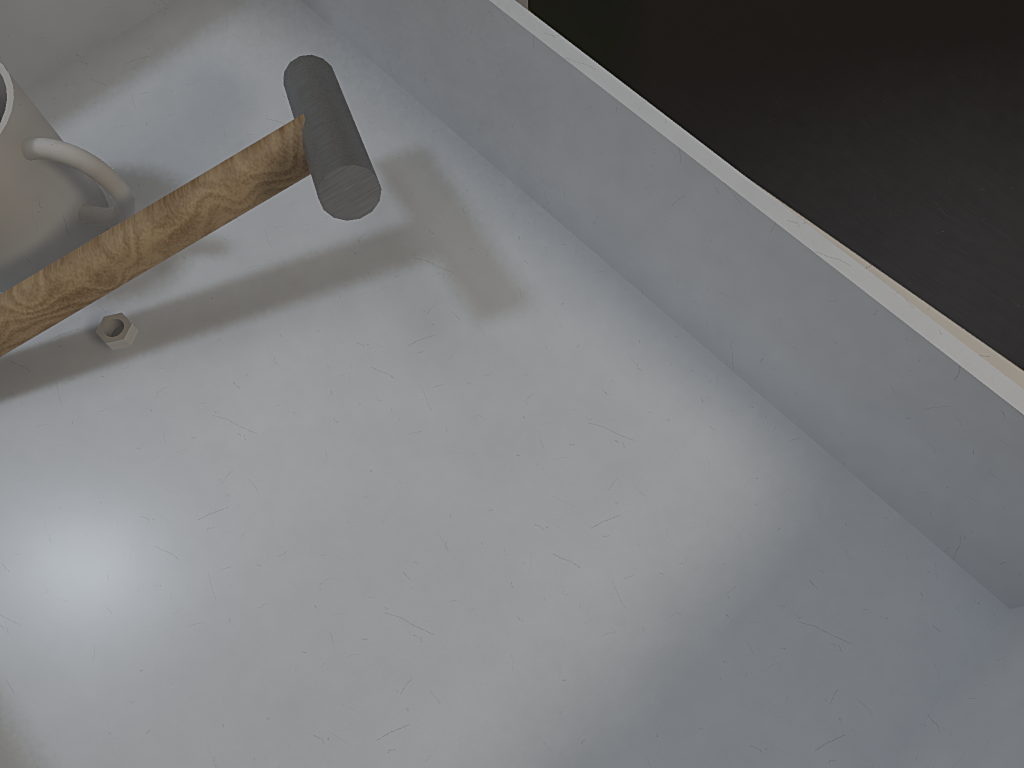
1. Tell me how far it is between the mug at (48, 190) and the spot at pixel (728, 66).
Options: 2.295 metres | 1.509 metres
1.509 metres
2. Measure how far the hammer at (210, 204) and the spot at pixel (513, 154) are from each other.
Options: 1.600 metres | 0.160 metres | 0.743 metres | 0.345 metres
0.160 metres
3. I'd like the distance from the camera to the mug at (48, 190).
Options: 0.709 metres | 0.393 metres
0.393 metres
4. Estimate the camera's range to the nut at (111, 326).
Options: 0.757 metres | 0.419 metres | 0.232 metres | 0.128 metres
0.419 metres
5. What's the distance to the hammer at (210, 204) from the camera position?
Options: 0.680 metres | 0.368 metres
0.368 metres
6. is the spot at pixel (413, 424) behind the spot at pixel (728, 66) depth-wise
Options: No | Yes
No
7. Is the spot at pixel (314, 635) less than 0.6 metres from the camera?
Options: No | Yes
Yes
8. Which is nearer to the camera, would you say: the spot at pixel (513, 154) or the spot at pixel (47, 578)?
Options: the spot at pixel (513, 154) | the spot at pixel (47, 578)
the spot at pixel (47, 578)
